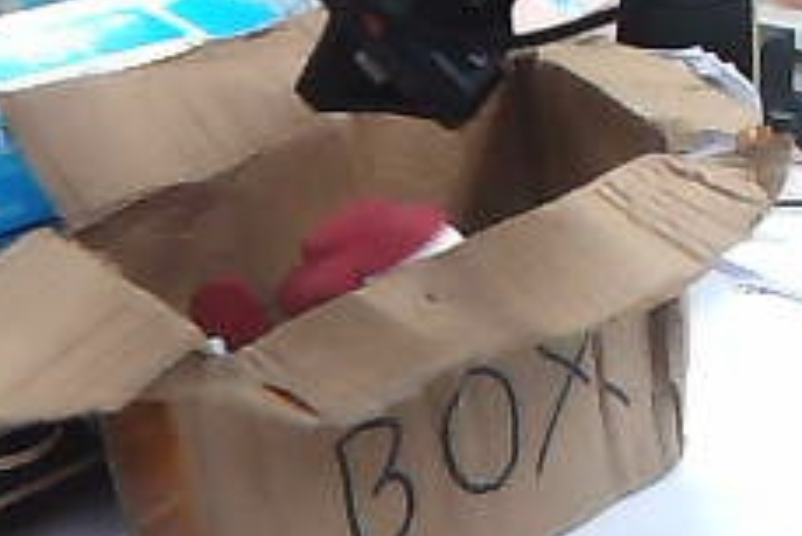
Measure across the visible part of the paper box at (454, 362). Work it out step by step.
Actual size ≈ 24.1 cm
Edges: (50, 232), (680, 436)
Apparent size = √((680 − 50)² + (436 − 232)²) = 662 px
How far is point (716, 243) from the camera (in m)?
0.501
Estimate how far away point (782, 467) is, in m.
0.607
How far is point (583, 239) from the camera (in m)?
0.499
